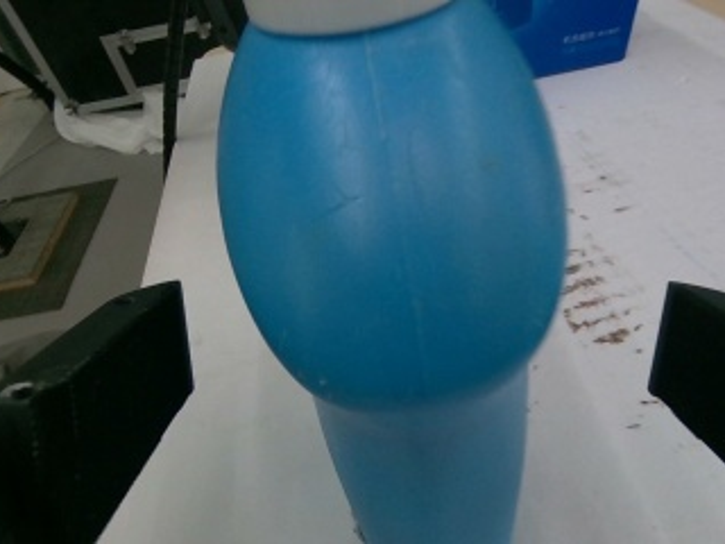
What distance is the bottle near 393,205 from the camera at? Tell me briefly. That's 5.9 centimetres.
What depth would a depth sensor at the camera report for the surface at 685,264? Tell me briefly. It's 24.7 centimetres away.
How far from the camera would you say the blue box near 574,35 is? Tell me briefly. 38.6 centimetres.
The surface at 463,71 further away than the surface at 5,130? True or false? False.
how far away is the surface at 635,325 from the camera in this shot
Tell me briefly. About 22.6 centimetres.
How far is the blue box near 574,35 from the bottle near 393,205? Tell me briefly. It's about 40.8 centimetres.
